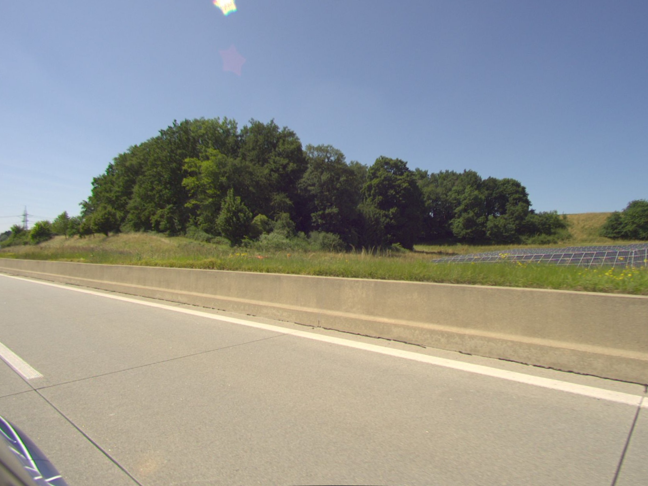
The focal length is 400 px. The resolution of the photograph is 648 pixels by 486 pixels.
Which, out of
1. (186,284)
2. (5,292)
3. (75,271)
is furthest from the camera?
(75,271)

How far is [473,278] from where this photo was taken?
5861mm

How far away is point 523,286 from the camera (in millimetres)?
5222

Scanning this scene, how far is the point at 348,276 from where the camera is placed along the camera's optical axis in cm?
746

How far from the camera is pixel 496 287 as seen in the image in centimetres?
535

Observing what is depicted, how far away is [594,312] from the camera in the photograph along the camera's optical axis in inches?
180

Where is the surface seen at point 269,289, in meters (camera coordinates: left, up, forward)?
(1.17, -0.97, 8.74)

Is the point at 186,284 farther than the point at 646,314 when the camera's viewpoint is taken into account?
Yes

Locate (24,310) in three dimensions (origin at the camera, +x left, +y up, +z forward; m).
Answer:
(7.35, -1.61, 10.28)

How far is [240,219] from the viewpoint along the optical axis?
3100 inches

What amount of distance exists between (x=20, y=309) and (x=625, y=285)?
12.6 meters

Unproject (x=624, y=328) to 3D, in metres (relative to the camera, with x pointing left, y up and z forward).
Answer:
(-3.33, -0.92, 4.34)

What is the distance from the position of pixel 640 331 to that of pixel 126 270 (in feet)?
46.2

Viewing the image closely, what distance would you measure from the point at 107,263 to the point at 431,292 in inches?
564

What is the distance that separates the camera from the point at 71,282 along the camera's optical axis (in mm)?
17731

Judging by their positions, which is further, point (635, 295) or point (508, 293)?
point (508, 293)

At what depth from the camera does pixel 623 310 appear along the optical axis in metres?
4.40

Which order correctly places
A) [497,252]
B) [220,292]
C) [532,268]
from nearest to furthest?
[532,268] → [497,252] → [220,292]

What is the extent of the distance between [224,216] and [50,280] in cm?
5771

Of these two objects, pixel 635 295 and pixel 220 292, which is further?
pixel 220 292

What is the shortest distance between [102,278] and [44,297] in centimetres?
270

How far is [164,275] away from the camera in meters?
12.1

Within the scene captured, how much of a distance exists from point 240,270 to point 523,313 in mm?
6561
